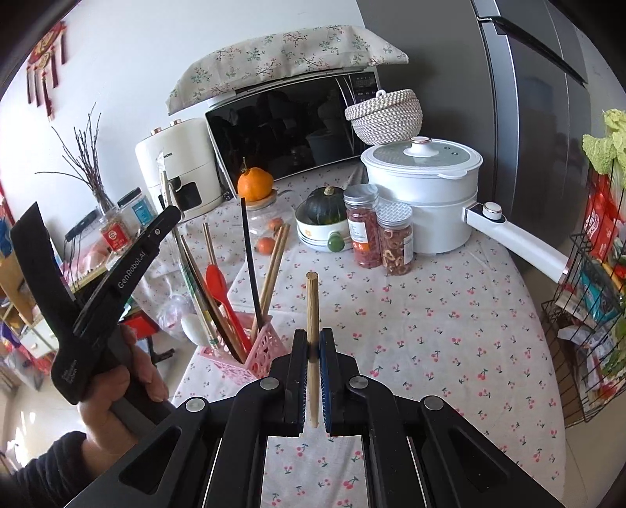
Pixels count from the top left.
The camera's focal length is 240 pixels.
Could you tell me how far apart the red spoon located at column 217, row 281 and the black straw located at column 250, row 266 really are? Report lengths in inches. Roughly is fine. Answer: ~3 in
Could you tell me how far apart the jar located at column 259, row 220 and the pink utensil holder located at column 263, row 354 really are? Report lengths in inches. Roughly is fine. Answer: ~13 in
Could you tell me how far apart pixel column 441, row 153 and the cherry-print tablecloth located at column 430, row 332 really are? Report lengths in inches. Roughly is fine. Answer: ~12 in
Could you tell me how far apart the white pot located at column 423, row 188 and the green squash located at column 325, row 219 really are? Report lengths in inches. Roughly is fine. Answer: ~8 in
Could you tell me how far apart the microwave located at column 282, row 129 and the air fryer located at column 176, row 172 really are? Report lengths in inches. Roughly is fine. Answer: ~12 in
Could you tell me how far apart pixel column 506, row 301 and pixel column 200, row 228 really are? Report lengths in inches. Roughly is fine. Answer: ~30 in
